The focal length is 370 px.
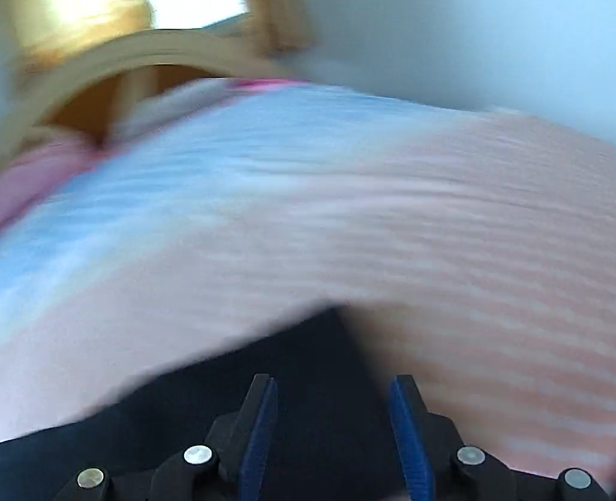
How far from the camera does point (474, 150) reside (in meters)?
0.396

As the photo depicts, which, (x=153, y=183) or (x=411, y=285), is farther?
(x=153, y=183)

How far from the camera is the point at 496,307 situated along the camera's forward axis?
209 mm

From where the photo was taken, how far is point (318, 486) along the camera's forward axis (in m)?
0.151

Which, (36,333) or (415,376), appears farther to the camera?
(36,333)

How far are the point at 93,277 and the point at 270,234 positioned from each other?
266 mm

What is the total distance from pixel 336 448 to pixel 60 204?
110.7cm

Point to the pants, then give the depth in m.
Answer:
(302,416), 0.183 m

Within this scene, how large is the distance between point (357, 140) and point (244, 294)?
33.6 cm

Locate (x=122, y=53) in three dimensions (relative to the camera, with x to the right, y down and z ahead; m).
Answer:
(-0.891, -0.961, 1.433)

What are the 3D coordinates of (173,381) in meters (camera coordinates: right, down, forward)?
(-0.088, 0.082, 0.217)

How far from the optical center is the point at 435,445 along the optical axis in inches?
2.84

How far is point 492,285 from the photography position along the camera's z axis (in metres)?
0.224

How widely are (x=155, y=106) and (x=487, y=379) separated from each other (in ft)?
5.221

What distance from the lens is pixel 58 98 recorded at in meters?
1.396

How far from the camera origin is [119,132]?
4.679 ft

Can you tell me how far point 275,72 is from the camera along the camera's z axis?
5.632ft
